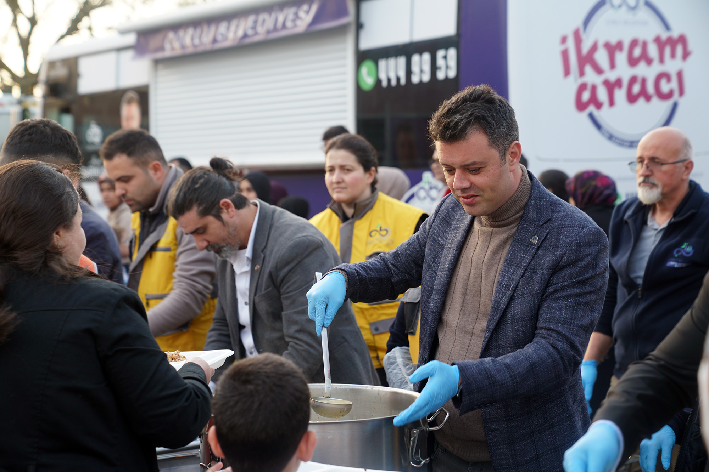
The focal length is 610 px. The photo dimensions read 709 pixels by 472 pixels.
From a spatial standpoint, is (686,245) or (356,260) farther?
(356,260)

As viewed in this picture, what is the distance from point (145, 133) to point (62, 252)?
96.1 inches

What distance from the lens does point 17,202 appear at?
1622 millimetres

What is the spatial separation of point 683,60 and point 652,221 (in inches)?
91.3

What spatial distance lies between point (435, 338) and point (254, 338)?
3.59ft

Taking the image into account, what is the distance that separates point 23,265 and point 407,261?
1.36 metres

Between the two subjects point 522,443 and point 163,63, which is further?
point 163,63

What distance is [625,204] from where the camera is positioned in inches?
150

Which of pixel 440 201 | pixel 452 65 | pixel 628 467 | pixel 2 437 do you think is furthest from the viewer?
pixel 452 65

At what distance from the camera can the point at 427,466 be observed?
7.21ft

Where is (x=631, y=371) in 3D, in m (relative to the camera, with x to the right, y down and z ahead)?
(0.66, 0.32, 1.47)

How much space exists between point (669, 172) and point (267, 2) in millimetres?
5177

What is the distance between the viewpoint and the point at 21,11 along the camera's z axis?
19.6 m

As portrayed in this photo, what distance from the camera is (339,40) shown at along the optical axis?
674 cm

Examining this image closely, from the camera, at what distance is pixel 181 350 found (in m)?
3.67

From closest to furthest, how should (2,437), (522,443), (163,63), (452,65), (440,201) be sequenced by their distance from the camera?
(2,437) → (522,443) → (440,201) → (452,65) → (163,63)

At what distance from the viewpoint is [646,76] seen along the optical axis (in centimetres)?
509

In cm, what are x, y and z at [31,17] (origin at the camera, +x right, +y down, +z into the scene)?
(-1029, -696, 1959)

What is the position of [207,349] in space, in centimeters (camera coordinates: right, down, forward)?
(-74, 58, 312)

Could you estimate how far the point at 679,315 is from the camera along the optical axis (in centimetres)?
328

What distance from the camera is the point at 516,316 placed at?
1.93 meters

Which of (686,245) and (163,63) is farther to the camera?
(163,63)

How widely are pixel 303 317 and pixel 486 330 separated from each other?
1.02 m
